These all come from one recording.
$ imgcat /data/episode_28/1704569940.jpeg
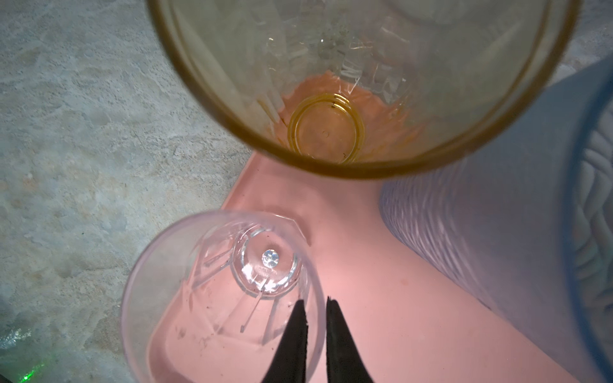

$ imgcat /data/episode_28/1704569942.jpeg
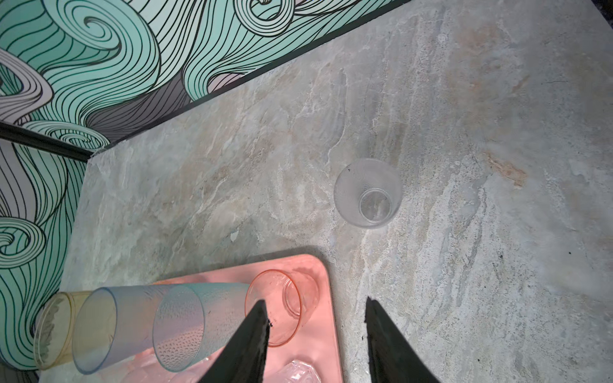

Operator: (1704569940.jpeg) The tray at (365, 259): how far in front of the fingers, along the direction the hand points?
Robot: About 7.3 centimetres.
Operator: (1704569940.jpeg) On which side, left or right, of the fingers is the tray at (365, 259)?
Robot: Right.
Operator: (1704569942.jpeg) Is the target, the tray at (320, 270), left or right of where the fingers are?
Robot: From what I can see, right.
